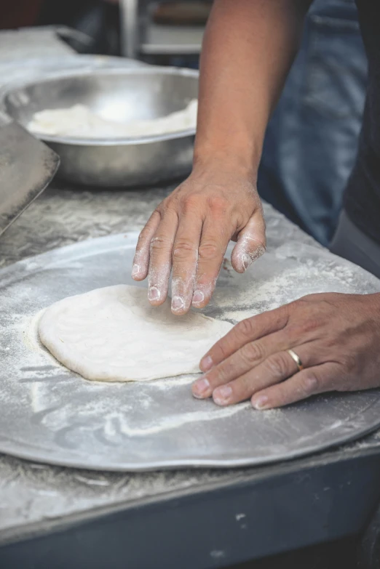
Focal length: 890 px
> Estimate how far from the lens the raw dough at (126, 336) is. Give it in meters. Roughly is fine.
I'd say 0.87 m.
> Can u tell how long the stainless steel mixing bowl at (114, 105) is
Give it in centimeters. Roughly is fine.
Around 28 cm, longest side.
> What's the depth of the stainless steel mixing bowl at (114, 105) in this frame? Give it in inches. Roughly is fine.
About 54 in from the camera.
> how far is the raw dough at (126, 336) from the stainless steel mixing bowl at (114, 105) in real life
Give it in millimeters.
Estimated: 610 mm.
